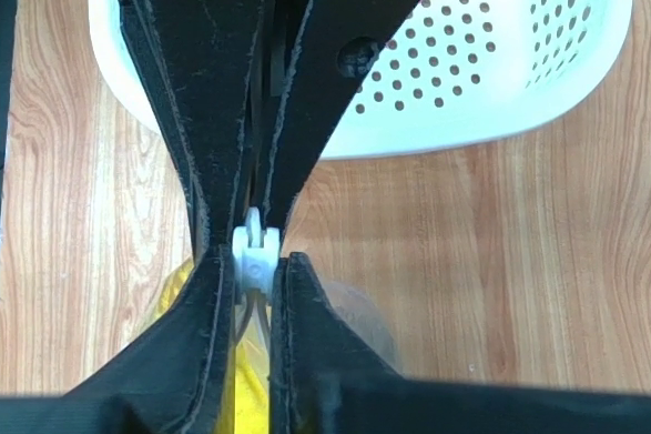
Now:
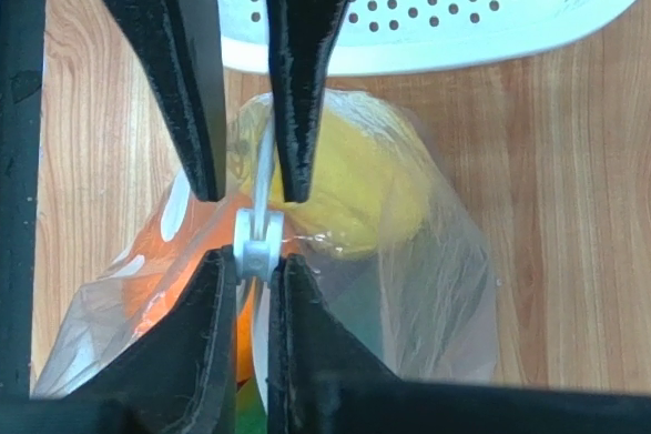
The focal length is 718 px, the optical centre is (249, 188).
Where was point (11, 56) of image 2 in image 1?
out of view
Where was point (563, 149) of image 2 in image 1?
[530, 231]
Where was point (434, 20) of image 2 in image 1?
[399, 104]
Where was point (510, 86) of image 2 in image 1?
[476, 169]
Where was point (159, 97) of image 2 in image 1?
moved
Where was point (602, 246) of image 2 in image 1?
[573, 330]
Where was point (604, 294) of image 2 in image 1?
[578, 379]
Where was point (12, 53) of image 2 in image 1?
out of view
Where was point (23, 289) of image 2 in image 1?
out of view
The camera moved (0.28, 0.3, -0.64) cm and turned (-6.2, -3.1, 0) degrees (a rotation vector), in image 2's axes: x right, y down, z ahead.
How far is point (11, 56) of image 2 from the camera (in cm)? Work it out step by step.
In image 1: out of view, so can't triangulate
Estimated depth ≈ 43.8 cm
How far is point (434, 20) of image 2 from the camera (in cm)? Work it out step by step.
In image 1: (399, 104)
Lens distortion: small
Without the rotation = (399, 104) rotated by (6.2, 3.1, 0) degrees = (443, 22)
Shift in x = 443 − 434 = 9 px, too small to triangulate
Estimated depth ≈ 37.2 cm
